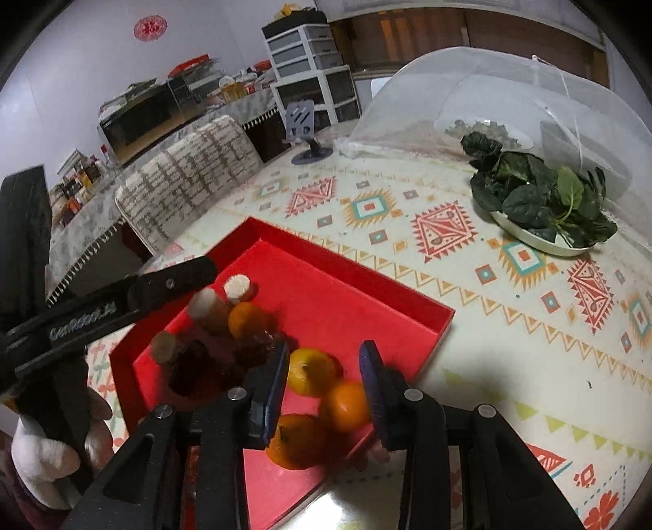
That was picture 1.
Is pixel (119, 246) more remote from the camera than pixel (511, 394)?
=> Yes.
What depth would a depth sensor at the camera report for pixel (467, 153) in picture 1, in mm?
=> Roughly 221 millimetres.
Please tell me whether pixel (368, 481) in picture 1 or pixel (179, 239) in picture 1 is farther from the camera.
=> Pixel (179, 239) in picture 1.
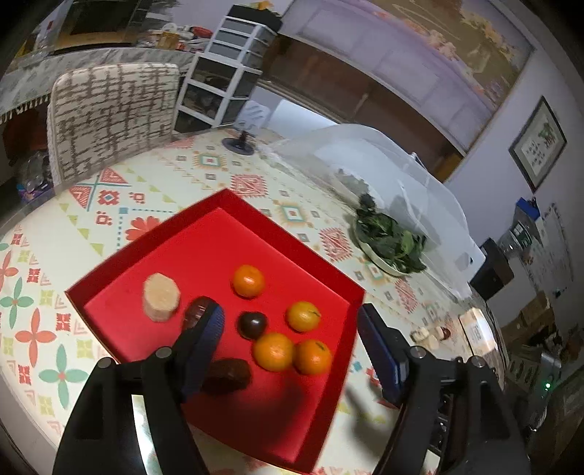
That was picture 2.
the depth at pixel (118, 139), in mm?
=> Roughly 381 millimetres.
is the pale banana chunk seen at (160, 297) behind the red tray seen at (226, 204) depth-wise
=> No.
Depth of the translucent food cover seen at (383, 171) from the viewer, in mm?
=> Roughly 547 millimetres.
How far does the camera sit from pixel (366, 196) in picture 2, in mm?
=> Roughly 429 millimetres.
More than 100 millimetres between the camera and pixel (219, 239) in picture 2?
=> Yes.
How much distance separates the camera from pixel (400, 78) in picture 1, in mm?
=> Roughly 301 millimetres.
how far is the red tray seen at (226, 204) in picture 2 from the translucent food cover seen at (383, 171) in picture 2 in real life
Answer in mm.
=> Roughly 449 millimetres.
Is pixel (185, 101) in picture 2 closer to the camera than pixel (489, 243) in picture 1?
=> No.
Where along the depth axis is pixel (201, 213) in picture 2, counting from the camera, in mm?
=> Roughly 260 millimetres.
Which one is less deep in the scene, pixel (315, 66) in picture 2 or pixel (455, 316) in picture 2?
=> Pixel (455, 316) in picture 2.
